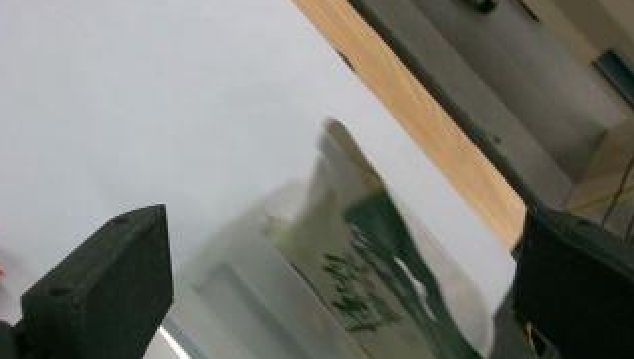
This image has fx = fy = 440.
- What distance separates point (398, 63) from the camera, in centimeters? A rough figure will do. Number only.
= 48
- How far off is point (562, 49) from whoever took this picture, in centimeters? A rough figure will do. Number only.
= 188
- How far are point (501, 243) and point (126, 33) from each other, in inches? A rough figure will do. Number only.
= 15
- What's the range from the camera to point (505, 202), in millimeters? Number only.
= 458
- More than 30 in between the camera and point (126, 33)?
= Nope.
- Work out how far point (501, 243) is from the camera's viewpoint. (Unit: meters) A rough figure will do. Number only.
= 0.43
